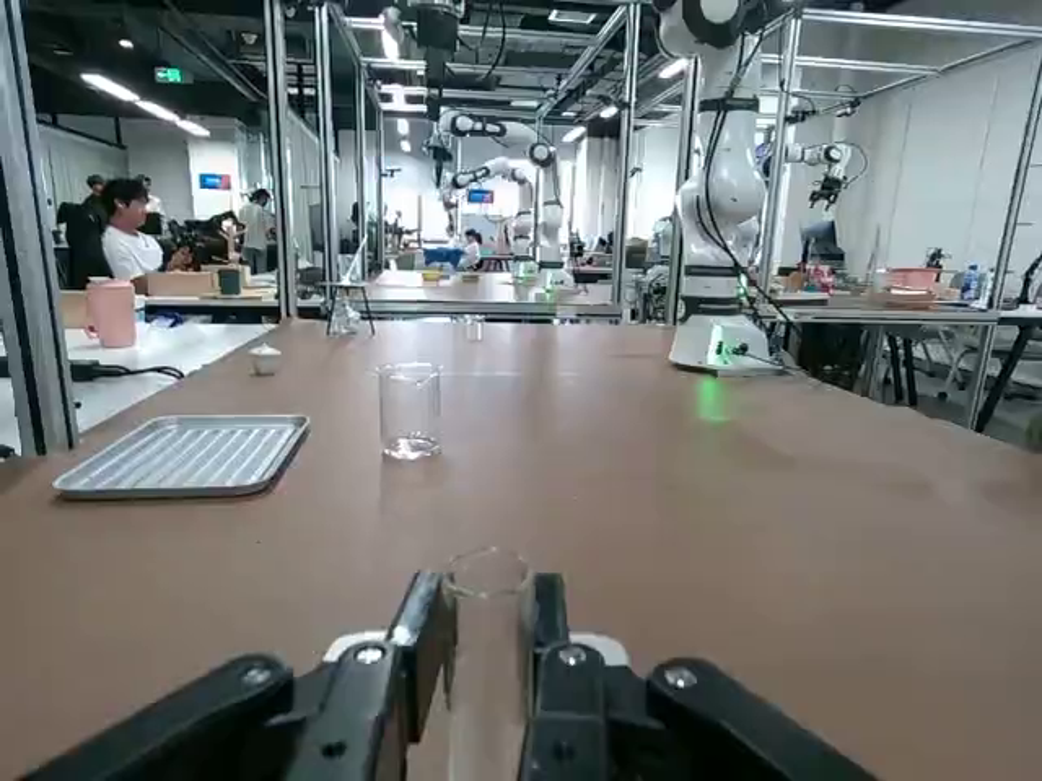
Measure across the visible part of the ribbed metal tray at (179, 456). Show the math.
Physical size ≈ 20.6 cm
Edges: (88, 459), (291, 454)
Size in the image = sqrt((291 - 88)^2 + (459 - 454)^2) = 203 px
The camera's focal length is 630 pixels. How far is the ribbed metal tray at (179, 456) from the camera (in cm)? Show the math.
Depth = focal length * physical size / size in the image = 630 * 20.6 / 203 = 63.9 cm
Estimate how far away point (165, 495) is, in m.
0.591
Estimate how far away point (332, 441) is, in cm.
77.2
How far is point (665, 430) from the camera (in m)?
0.853
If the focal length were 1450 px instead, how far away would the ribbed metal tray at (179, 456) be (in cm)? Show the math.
Depth = focal length * physical size / size in the image = 1450 * 20.6 / 203 = 147.1 cm
